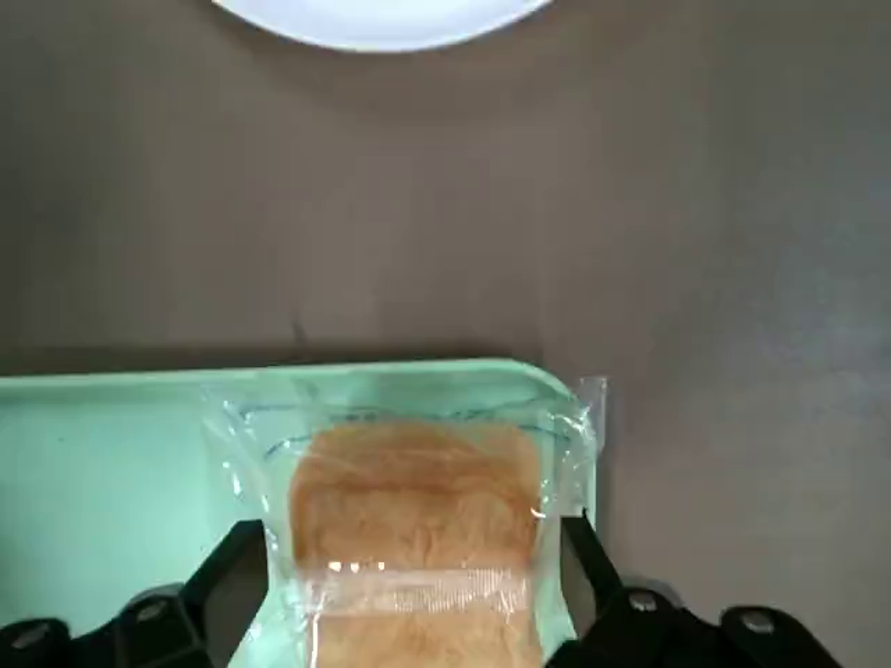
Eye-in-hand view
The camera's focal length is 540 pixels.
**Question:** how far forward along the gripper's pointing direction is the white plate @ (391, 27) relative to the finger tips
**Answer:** About 1.1 in along the axis.

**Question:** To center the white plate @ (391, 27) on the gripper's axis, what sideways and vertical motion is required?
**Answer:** It's 0.3 in left and 5.8 in up in the gripper's frame.

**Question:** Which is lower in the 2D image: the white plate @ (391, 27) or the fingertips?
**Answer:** The fingertips are lower in the 2D image.

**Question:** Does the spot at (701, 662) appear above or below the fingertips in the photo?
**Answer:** The spot at (701, 662) appears below the fingertips in the photo.

